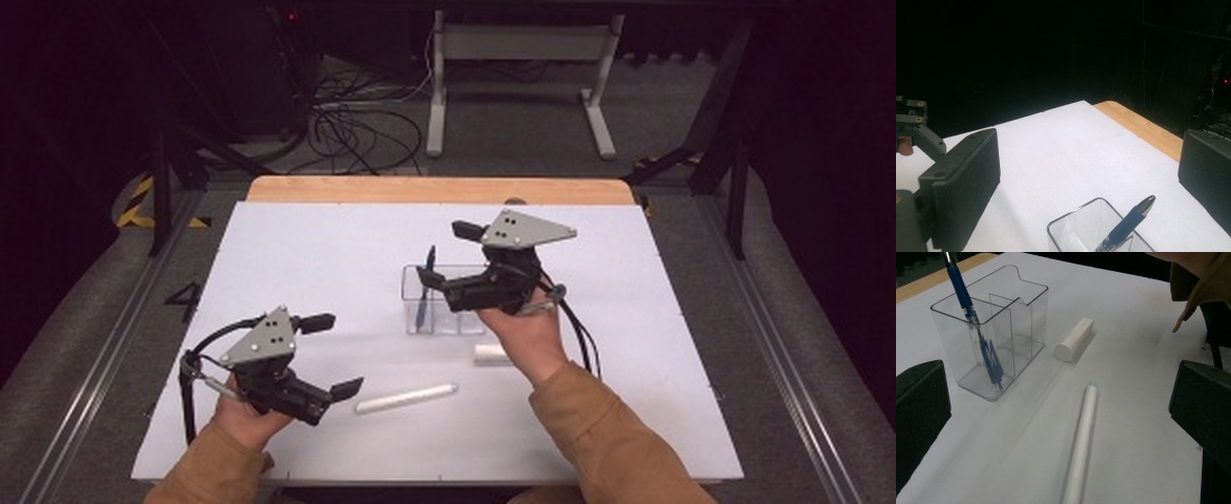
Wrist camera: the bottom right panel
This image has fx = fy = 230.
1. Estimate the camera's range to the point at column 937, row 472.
approximately 19.3 cm
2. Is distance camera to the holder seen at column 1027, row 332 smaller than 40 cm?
yes
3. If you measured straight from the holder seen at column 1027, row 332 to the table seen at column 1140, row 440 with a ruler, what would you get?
approximately 16.9 cm
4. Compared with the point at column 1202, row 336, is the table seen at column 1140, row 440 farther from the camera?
no
